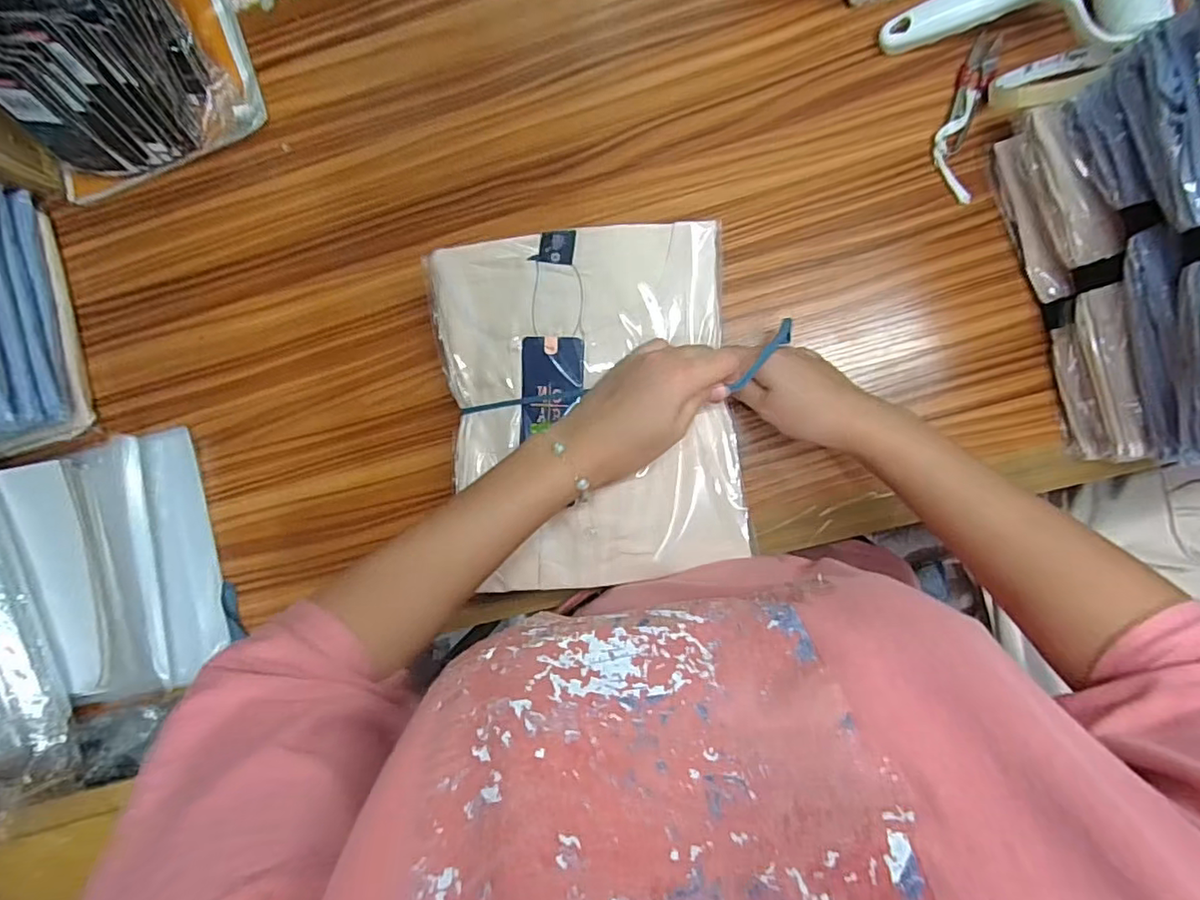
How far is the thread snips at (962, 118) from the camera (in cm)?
46.7
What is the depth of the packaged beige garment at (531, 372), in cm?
43.6
